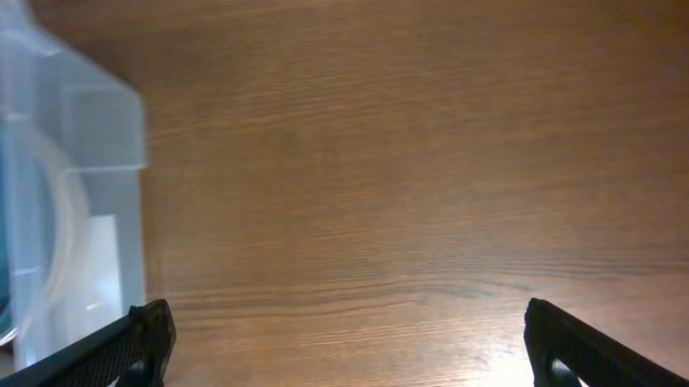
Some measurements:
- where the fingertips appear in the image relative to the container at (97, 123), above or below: below
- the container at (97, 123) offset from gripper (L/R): left 22.2 cm
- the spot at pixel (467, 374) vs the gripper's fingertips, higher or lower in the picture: lower
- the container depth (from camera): 31.3 cm
